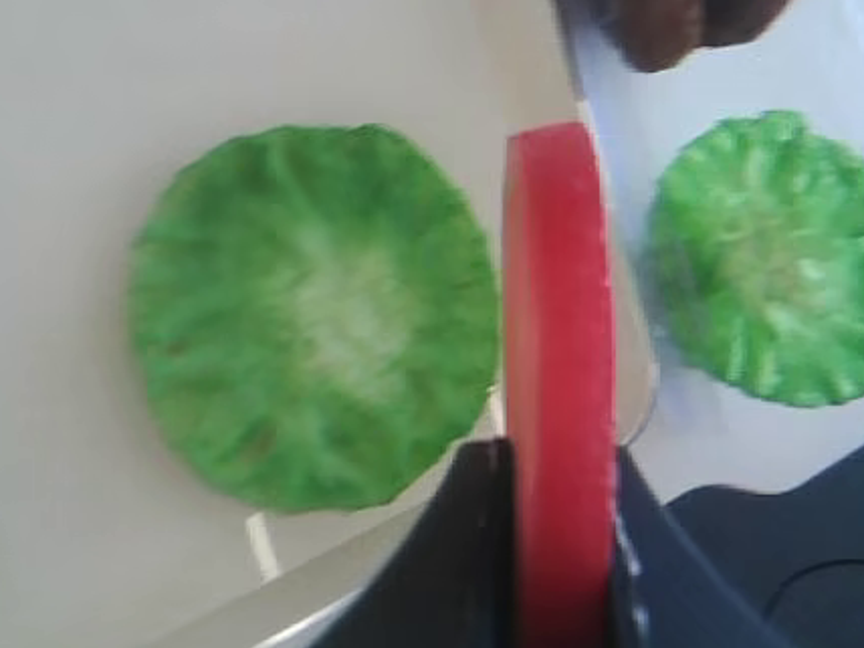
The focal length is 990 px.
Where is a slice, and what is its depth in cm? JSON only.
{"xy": [313, 299], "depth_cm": 30.6}
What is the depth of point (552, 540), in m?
0.09
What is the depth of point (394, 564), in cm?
8.8
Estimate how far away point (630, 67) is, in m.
0.37
